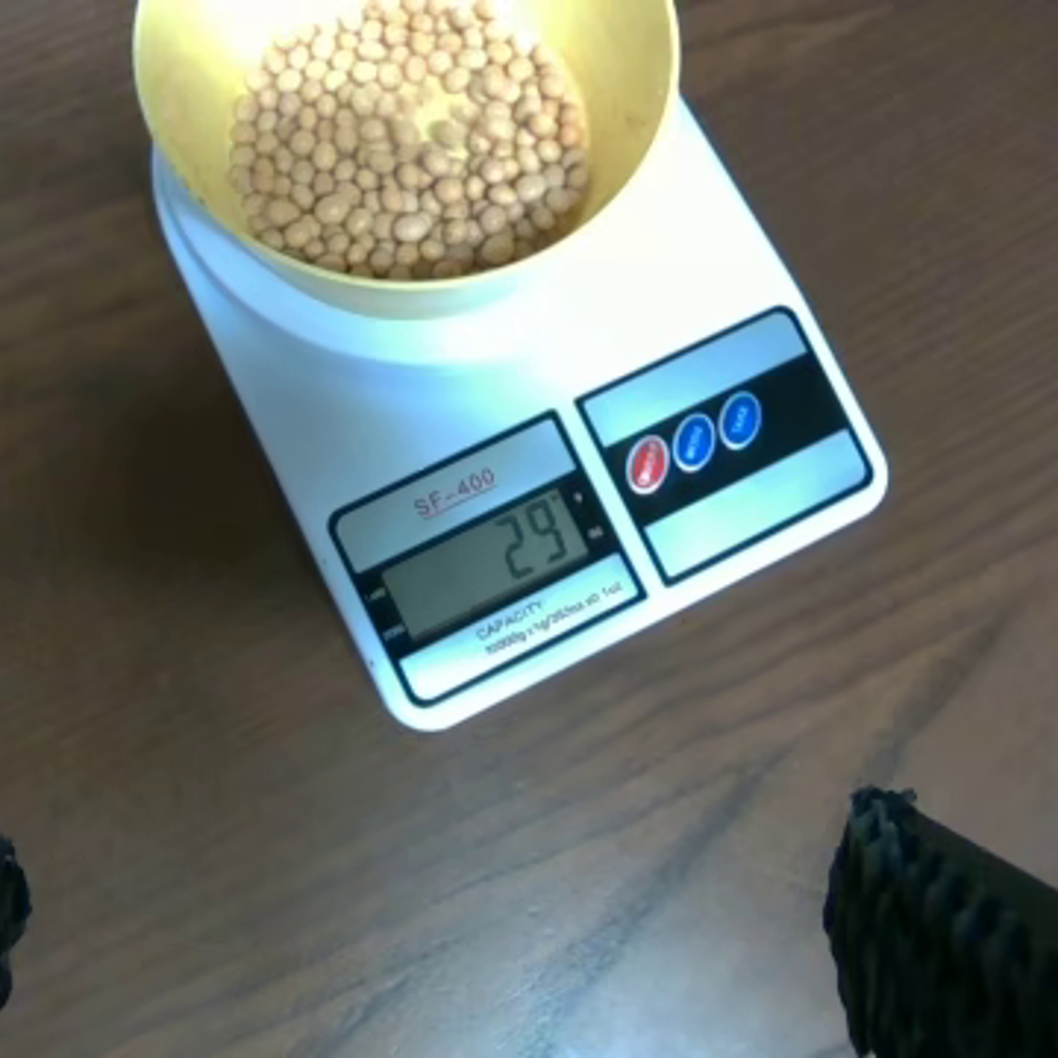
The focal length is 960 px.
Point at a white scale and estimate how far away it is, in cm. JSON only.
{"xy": [562, 454], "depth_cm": 25.3}
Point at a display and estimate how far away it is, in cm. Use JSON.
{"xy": [524, 545], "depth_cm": 24.9}
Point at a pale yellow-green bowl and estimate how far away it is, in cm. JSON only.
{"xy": [198, 69], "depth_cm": 22.6}
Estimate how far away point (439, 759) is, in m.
0.25
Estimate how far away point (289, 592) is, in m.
0.26
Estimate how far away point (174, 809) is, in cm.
24.9
